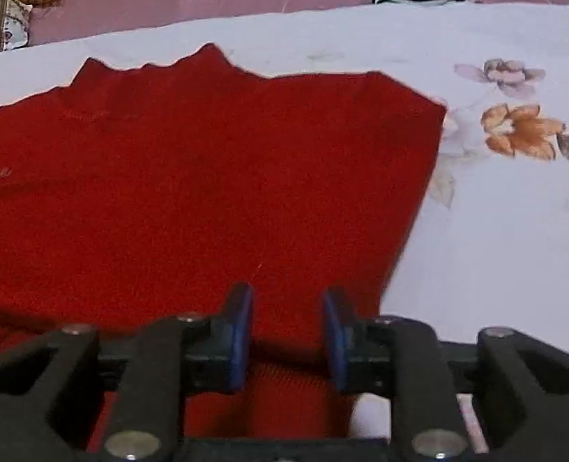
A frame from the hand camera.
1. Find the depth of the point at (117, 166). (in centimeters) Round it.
I'd say 29 centimeters.
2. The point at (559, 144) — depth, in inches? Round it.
10 inches.
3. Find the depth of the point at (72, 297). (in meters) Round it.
I'd say 0.21 meters.
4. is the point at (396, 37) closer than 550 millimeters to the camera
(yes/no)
yes
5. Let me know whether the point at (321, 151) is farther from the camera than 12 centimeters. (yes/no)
yes
